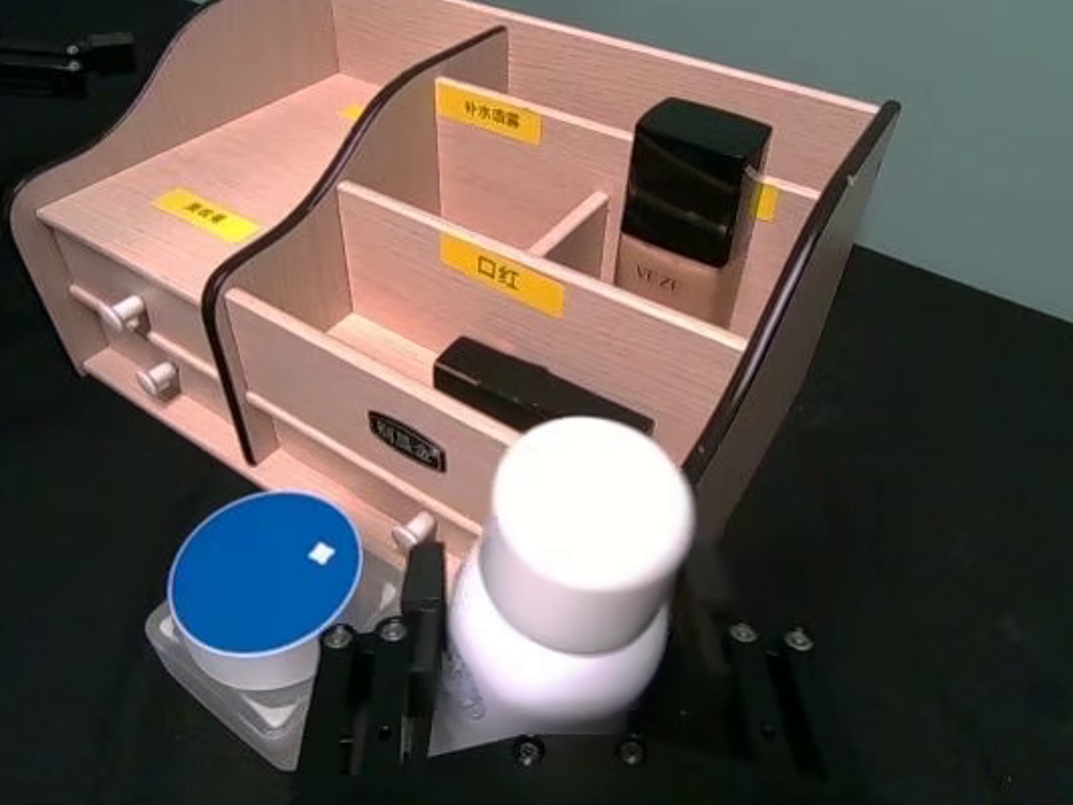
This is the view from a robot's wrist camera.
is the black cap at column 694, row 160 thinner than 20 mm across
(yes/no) no
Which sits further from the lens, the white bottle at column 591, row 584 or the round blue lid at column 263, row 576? the round blue lid
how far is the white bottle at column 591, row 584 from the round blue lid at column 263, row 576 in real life approximately 13.7 cm
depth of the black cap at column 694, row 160 approximately 23.7 cm
